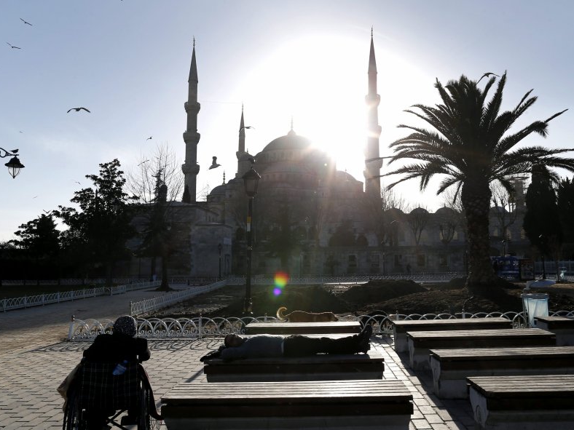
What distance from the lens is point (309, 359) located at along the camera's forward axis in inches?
189

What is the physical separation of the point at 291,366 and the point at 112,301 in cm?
1791

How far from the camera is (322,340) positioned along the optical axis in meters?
4.94

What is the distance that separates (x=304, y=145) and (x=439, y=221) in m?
24.4

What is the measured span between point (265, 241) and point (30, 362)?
3540cm

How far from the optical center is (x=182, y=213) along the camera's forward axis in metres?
38.2

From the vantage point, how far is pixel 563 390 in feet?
10.7

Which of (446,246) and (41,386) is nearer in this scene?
(41,386)

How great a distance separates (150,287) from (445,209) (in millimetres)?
34857

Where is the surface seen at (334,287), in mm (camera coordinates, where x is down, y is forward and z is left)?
(4717, 28561, -3127)

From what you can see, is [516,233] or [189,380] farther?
[516,233]

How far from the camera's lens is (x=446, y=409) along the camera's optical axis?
15.0 ft

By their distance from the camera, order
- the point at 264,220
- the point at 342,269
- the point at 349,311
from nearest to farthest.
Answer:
the point at 349,311, the point at 342,269, the point at 264,220

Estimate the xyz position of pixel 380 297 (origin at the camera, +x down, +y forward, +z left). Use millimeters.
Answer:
(3328, 17402, -3752)

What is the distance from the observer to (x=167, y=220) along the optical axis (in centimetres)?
3013

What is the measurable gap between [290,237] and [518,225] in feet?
137

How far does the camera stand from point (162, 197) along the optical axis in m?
28.8

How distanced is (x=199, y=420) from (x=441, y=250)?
4154 cm

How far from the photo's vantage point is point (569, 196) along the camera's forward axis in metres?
38.4

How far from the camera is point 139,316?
534 inches

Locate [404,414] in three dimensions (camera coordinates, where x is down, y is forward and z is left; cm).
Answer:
(154, 335, -91)

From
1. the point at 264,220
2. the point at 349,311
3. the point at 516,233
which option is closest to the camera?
the point at 349,311

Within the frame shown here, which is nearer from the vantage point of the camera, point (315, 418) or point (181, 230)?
point (315, 418)
